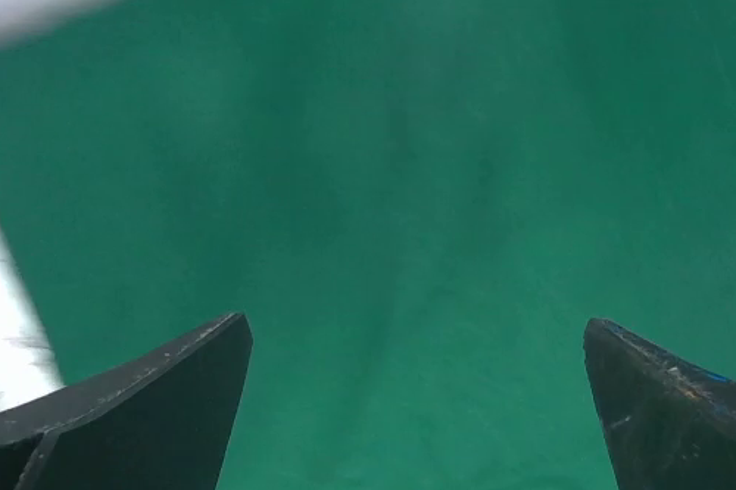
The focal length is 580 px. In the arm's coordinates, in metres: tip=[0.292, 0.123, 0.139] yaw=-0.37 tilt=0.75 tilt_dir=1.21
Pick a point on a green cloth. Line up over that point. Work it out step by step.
Green cloth: at (426, 137)
Going straight down, the gripper lands at: (419, 268)
Error right in the image ≈ 0.003 m
Error up in the image ≈ 0.059 m
Image right, in the arm's axes = (cos(yaw), sin(yaw)) = (cos(-0.37), sin(-0.37)) = (0.932, -0.362)
Image up, in the arm's axes = (-sin(yaw), cos(yaw)) = (0.362, 0.932)
Move = error right × image right + error up × image up = 0.003 × (0.932, -0.362) + 0.059 × (0.362, 0.932) = (0.024, 0.054) m
New position = tip + move = (0.292, 0.123) + (0.024, 0.054) = (0.316, 0.177) m
Length of the move = √(0.024² + 0.054²) = 0.059 m
Already lined up (within 0.02 m)? 0.059 ≥ 0.02, so no
